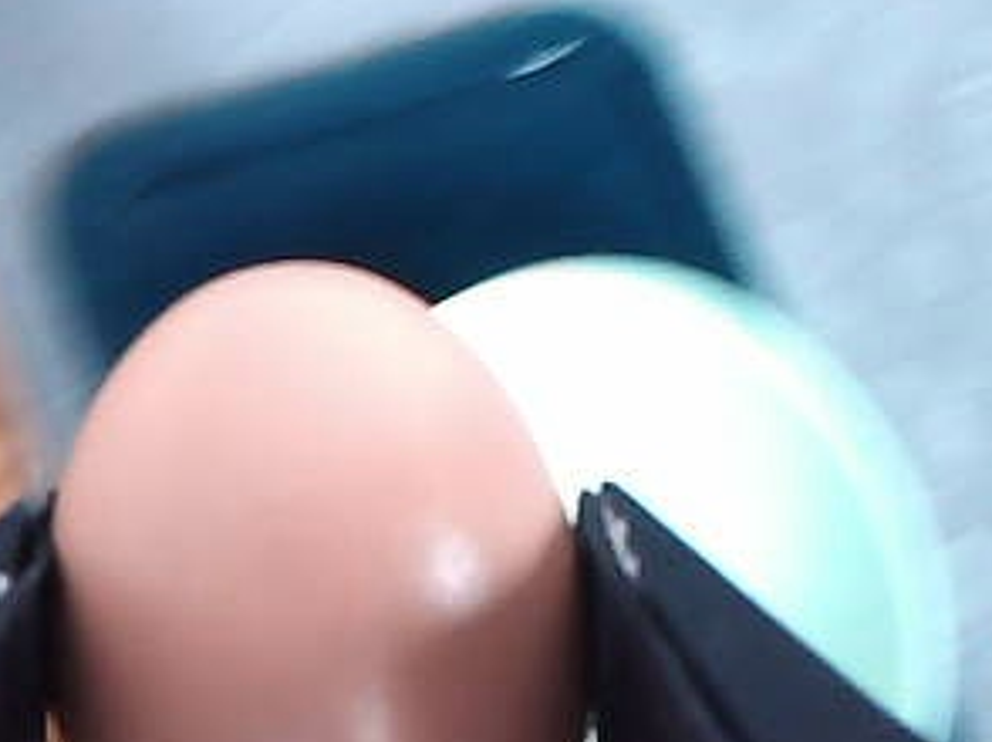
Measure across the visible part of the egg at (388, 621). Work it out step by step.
Physical span: about 3.8 cm
Edge pixels: (63, 628), (580, 618)
Span in the image = sqrt((580 - 63)^2 + (628 - 618)^2) = 517 px
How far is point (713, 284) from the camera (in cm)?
38.3
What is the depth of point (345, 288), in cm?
11.9
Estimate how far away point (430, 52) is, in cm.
38.0
